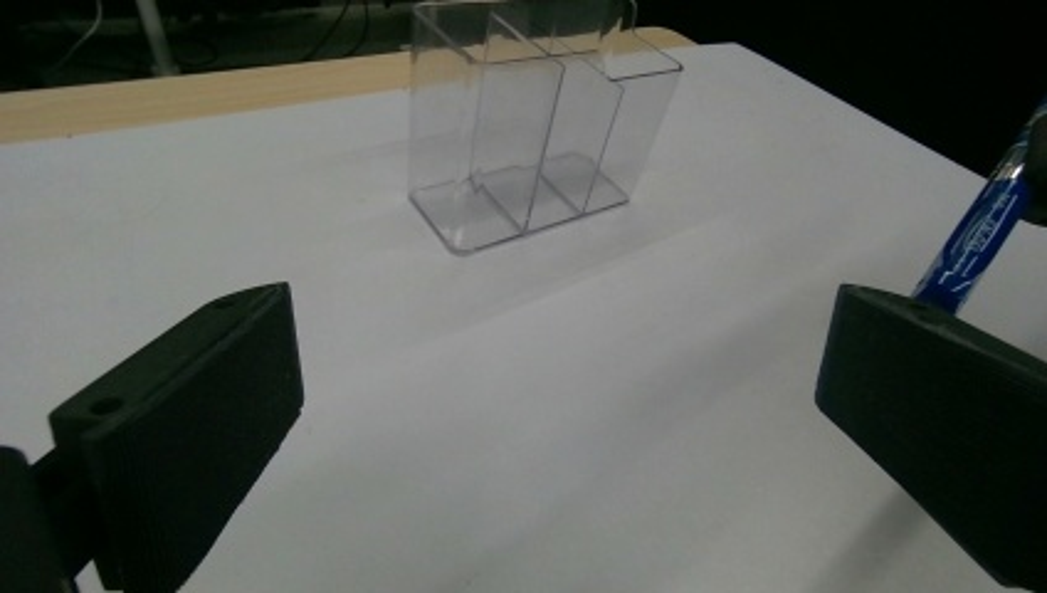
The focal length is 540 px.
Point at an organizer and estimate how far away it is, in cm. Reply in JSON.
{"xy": [544, 87], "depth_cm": 22.9}
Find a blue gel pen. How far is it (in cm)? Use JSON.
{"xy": [971, 245], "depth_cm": 14.5}
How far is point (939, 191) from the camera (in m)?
0.421
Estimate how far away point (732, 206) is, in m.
0.353
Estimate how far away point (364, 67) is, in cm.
44.3
